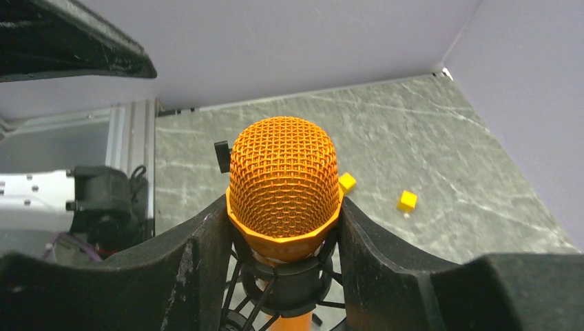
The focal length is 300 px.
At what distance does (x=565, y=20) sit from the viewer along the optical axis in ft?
1.606

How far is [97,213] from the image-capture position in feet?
1.217

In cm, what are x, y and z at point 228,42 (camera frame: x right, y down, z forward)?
(-13.2, -23.5, 57.6)

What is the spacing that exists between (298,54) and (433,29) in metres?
0.319

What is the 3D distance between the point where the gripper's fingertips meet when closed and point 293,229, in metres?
0.040

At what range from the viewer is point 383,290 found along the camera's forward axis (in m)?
0.067

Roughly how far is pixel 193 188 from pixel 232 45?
286 mm

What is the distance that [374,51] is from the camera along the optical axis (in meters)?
0.687

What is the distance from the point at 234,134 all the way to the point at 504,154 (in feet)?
1.856

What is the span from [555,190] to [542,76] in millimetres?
211

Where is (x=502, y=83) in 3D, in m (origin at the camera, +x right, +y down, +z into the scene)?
(0.428, -0.169, 0.617)

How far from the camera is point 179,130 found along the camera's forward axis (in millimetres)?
617

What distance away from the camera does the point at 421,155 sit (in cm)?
61.1

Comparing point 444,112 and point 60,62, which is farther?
point 444,112

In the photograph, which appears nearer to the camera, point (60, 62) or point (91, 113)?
point (60, 62)

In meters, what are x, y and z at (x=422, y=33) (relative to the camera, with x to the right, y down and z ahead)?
(0.286, -0.299, 0.679)

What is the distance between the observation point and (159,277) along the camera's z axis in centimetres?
6.7

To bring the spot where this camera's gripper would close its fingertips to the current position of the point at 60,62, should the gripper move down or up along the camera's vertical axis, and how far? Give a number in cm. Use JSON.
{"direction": "up", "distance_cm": 6.1}

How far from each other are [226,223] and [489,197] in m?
0.593

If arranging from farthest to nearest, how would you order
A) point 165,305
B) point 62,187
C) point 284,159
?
1. point 62,187
2. point 284,159
3. point 165,305

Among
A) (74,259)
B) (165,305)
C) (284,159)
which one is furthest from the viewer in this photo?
(74,259)

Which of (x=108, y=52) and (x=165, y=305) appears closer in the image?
(x=165, y=305)

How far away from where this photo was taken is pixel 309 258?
0.399ft

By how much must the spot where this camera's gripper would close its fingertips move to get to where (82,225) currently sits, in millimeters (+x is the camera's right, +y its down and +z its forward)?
(-268, 60, 227)

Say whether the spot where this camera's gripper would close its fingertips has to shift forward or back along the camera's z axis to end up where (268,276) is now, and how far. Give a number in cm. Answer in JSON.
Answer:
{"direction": "back", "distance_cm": 2.7}

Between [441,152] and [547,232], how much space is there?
22.7cm

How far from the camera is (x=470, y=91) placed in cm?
70.4
